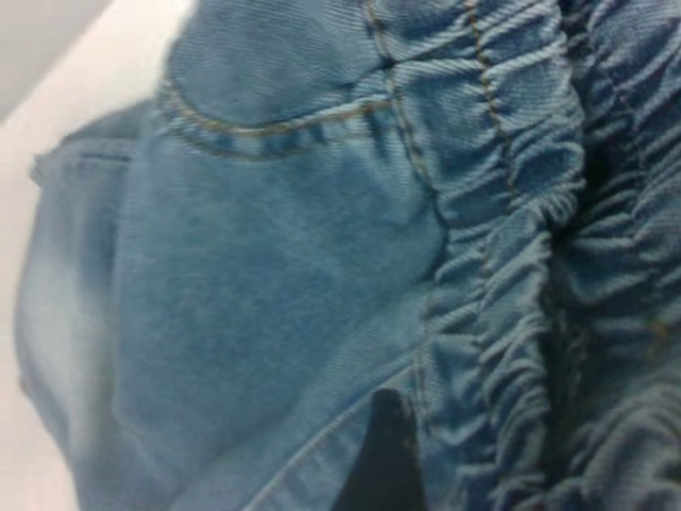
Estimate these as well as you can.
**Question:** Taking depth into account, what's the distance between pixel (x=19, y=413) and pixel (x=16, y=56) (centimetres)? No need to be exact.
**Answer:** 32

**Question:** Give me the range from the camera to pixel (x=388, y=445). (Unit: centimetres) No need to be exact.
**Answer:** 10

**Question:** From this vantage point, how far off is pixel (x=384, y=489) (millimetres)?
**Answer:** 91

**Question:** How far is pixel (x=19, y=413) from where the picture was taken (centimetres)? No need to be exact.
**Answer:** 60

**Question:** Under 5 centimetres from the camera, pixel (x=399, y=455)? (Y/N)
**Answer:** N

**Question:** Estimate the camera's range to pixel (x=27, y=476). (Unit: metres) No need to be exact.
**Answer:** 0.59

